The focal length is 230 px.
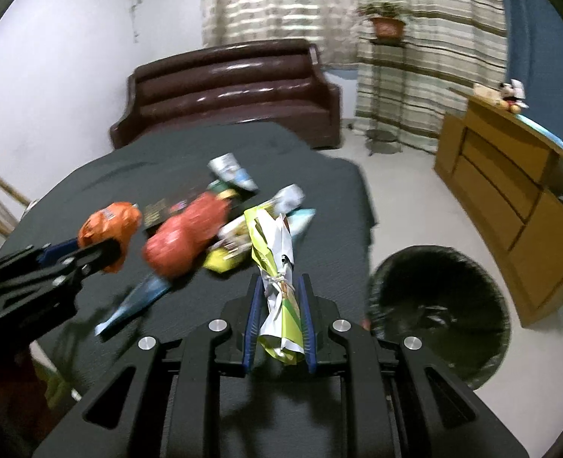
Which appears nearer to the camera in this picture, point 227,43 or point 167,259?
point 167,259

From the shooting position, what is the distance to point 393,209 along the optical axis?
3.780 ft

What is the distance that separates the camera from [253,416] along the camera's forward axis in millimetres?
103

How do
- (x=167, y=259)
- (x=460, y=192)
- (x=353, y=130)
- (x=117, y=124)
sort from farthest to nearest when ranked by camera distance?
(x=353, y=130), (x=117, y=124), (x=460, y=192), (x=167, y=259)

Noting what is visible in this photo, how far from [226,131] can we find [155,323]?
490 millimetres

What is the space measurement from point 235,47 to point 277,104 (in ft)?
2.317

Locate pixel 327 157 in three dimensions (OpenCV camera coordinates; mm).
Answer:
(72, -113, 352)

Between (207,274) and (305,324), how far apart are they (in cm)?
12.8

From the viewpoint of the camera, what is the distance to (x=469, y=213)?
3.307 feet

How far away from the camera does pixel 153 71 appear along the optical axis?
150.8 cm

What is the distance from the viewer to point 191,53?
152.8 cm

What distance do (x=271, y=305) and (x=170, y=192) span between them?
269 mm

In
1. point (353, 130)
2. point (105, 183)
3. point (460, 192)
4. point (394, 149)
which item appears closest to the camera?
point (105, 183)

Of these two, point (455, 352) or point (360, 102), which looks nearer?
point (455, 352)

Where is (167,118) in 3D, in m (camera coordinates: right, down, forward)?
(-1.016, -0.979, 1.729)

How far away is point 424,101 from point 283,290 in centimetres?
203.9

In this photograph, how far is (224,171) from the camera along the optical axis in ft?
0.924

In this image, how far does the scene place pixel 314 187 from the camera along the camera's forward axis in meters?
0.280

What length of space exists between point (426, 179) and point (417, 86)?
0.815 metres

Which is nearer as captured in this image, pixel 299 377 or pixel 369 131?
pixel 299 377

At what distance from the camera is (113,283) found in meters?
0.183

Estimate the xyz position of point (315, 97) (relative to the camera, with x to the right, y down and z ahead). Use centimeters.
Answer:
(28.8, -111.2, 172.9)

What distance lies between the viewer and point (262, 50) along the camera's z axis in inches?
64.19
